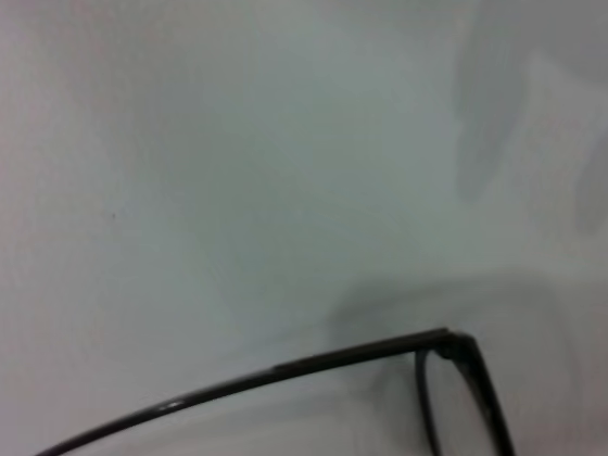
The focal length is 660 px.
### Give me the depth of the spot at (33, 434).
approx. 8 inches

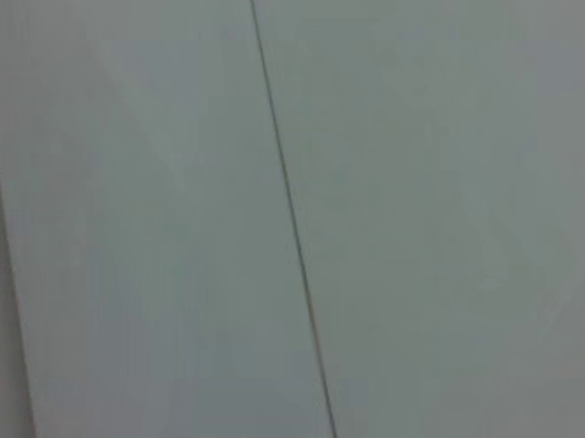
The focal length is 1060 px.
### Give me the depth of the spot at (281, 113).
approx. 28 inches

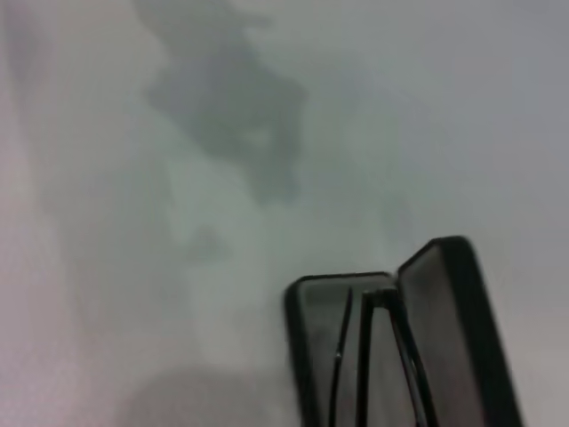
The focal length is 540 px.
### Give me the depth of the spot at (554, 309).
approx. 14 inches

